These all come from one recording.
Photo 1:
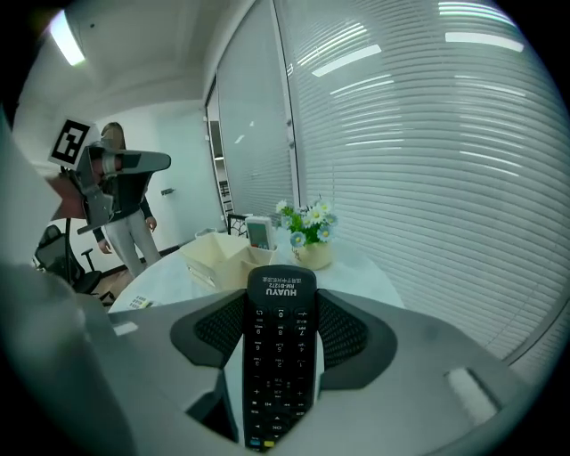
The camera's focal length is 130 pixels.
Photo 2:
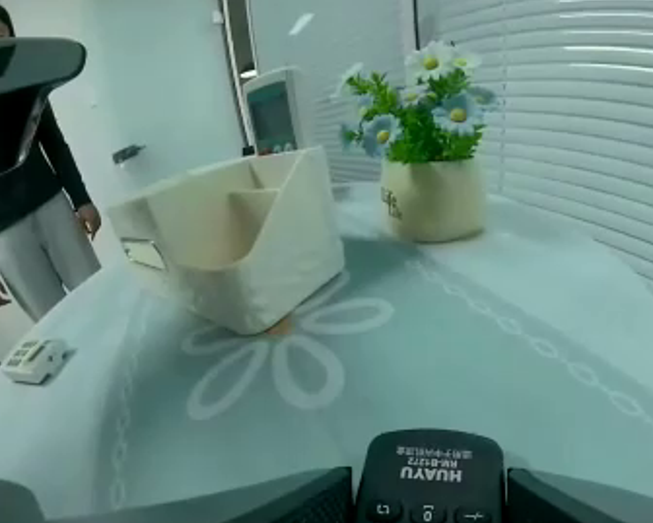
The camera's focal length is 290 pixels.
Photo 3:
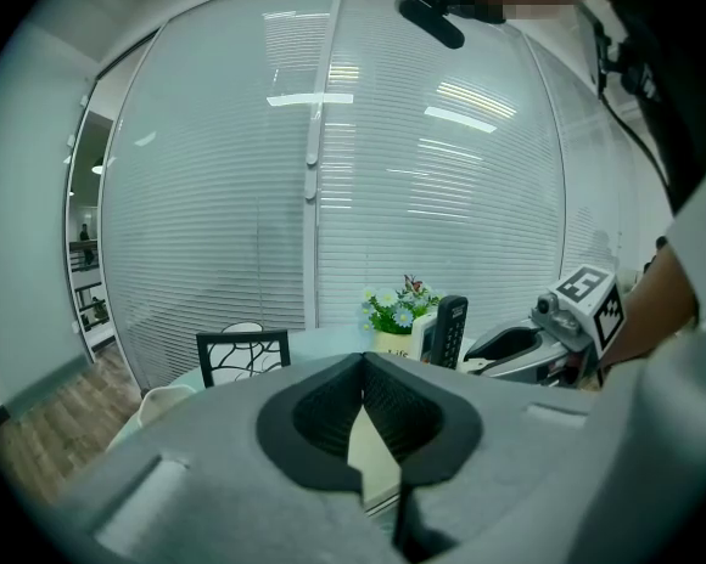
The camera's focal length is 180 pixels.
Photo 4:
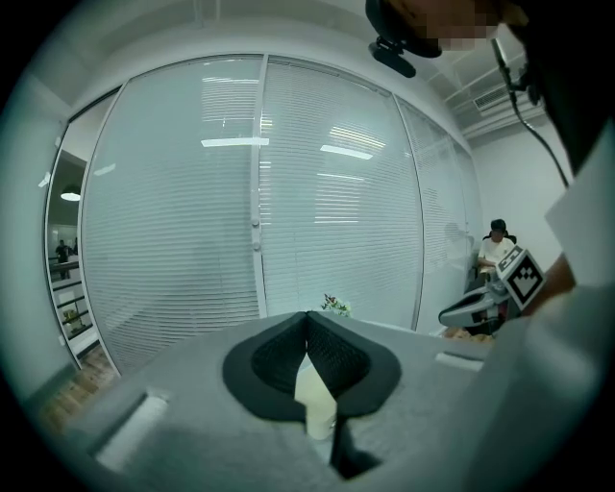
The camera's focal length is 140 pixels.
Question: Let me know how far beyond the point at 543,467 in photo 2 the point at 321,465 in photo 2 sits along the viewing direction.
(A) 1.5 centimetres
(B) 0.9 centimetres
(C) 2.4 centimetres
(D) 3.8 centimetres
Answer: D

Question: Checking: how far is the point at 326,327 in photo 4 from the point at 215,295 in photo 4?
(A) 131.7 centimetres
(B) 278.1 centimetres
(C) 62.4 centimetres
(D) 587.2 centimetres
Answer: C

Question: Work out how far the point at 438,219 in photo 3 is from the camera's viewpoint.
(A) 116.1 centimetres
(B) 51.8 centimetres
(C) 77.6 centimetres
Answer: B

